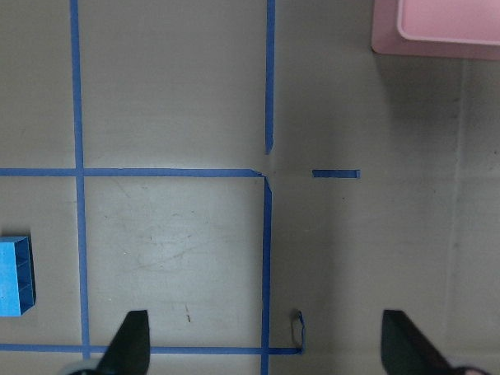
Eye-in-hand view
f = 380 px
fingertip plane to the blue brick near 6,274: 29.7 centimeters
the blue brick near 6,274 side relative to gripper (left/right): Left
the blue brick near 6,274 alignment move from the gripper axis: 30.0 centimeters to the left and 9.5 centimeters down
